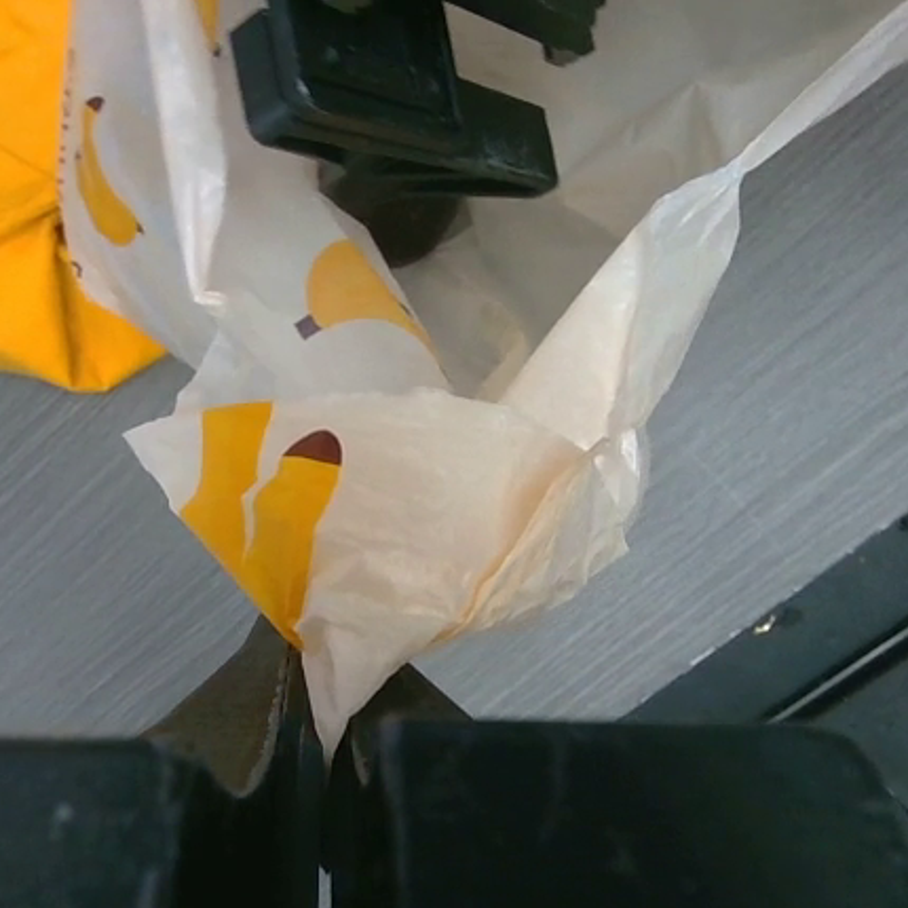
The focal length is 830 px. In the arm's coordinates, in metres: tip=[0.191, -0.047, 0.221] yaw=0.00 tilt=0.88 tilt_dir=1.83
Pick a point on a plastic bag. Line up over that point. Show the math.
Plastic bag: at (391, 512)
Spot straight below the gripper: (475, 517)
Offset right in the image ≈ 0.022 m, after correcting for the viewing angle (in raw pixels, the point is left of the landing spot)
Offset up in the image ≈ 0.018 m
Image right, in the arm's axes = (cos(yaw), sin(yaw)) = (cos(0.00), sin(0.00)) = (1.000, 0.000)
Image up, in the arm's axes = (-sin(yaw), cos(yaw)) = (0.000, 1.000)
Move = offset right × image right + offset up × image up = 0.022 × (1.000, 0.000) + 0.018 × (0.000, 1.000) = (0.022, 0.018) m
Target = tip + move = (0.191, -0.047) + (0.022, 0.018) = (0.213, -0.029) m
Length of the move = √(0.022² + 0.018²) = 0.028 m
Lined up to begin with (within 0.02 m)? 0.028 ≥ 0.02, so no
